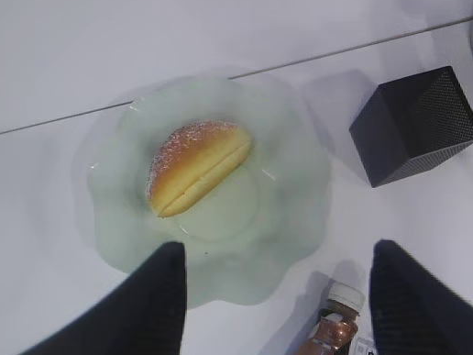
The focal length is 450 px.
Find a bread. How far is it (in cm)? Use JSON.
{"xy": [203, 151], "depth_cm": 41.3}
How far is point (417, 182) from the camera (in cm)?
48.8
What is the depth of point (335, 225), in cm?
46.6
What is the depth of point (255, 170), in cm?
47.2
